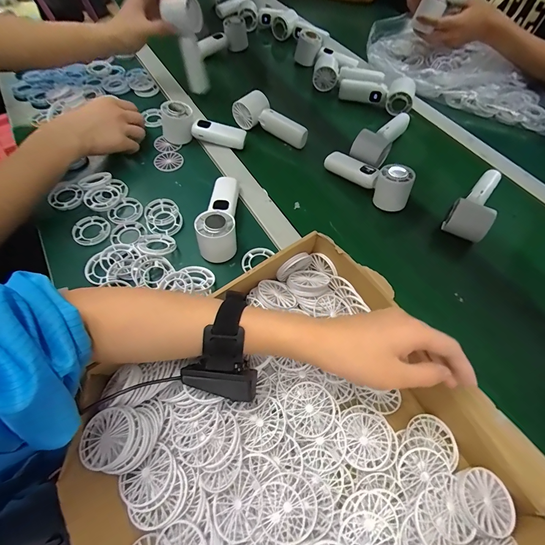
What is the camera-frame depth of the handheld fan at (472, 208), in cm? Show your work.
Edges: (499, 171), (459, 237)
True size parallel to the image plane ≈ 12.1 cm
Apparent size = √((499 - 459)² + (237 - 171)²) = 77 px
Focal length ≈ 310 px
Depth = focal length · true size / apparent size = 310 · 12.1 / 77 = 48.7 cm
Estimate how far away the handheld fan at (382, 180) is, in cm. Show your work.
Edges: (323, 165), (414, 183)
True size parallel to the image plane ≈ 15.6 cm
Apparent size = √((414 - 323)² + (183 - 165)²) = 93 px
Depth = focal length · true size / apparent size = 310 · 15.6 / 93 = 52.0 cm
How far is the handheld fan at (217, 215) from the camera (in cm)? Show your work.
Edges: (221, 176), (217, 264)
True size parallel to the image plane ≈ 13.0 cm
Apparent size = √((221 - 217)² + (264 - 176)²) = 88 px
Depth = focal length · true size / apparent size = 310 · 13.0 / 88 = 45.8 cm
